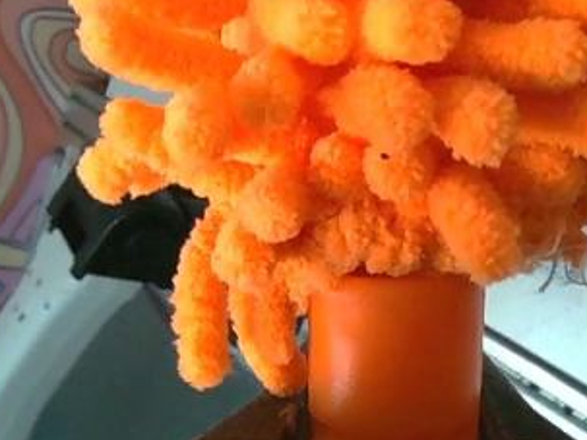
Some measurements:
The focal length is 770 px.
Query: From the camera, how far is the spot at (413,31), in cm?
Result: 8.4 centimetres
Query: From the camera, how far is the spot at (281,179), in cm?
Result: 9.2 centimetres
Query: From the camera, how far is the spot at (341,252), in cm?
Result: 9.6 centimetres
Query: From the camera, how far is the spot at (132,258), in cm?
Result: 53.5 centimetres
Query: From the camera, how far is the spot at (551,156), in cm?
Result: 9.3 centimetres
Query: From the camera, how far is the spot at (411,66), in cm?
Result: 9.0 centimetres
